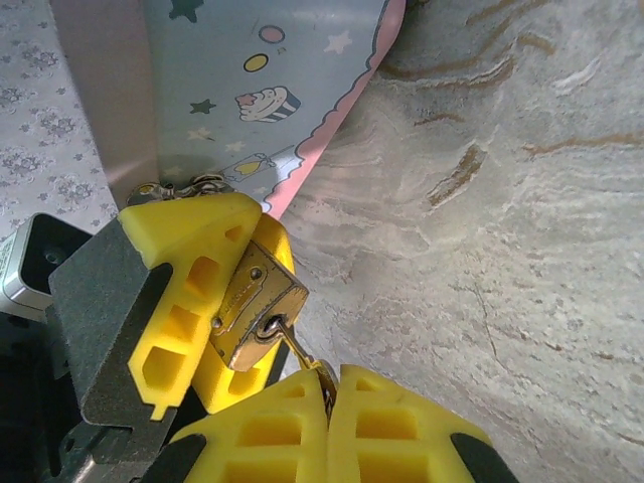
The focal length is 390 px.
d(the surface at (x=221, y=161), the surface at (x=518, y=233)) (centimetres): 9.1
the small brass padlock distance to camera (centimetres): 10.7
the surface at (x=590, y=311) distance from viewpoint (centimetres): 7.8
